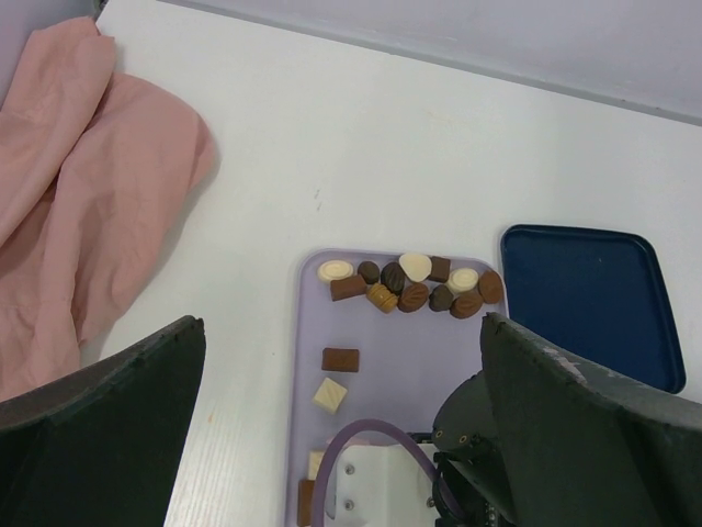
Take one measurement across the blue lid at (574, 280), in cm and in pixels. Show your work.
Actual size ≈ 20.4 cm
Edges: (502, 249), (674, 324)
Size in pixels = √((674 − 502)² + (324 − 249)²) = 188 px
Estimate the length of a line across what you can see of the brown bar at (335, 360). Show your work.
Actual size ≈ 3.4 cm
Edges: (323, 360), (358, 360)
Size in pixels = 358 − 323 = 35 px
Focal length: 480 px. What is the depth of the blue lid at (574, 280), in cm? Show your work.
Depth = focal length × actual size ÷ size in pixels = 480 × 20.4 ÷ 188 = 52.1 cm
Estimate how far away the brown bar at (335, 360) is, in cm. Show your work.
Depth = focal length × actual size ÷ size in pixels = 480 × 3.4 ÷ 35 = 46.6 cm
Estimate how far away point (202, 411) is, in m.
0.433
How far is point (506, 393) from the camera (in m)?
0.124
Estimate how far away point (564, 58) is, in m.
0.627
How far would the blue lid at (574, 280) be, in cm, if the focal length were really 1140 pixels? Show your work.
Depth = focal length × actual size ÷ size in pixels = 1140 × 20.4 ÷ 188 = 123.7 cm
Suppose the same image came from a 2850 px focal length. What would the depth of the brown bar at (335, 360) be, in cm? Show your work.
Depth = focal length × actual size ÷ size in pixels = 2850 × 3.4 ÷ 35 = 276.9 cm
